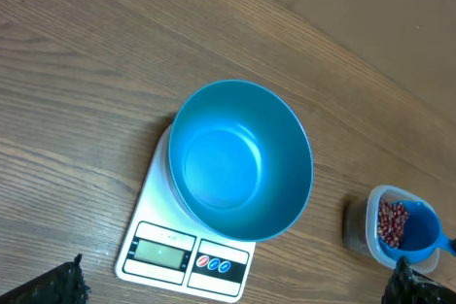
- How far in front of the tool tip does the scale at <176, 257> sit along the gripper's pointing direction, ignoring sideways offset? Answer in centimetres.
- Still 19.8 centimetres.
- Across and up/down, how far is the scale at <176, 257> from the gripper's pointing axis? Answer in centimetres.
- It's 7.1 centimetres left and 16.8 centimetres down.
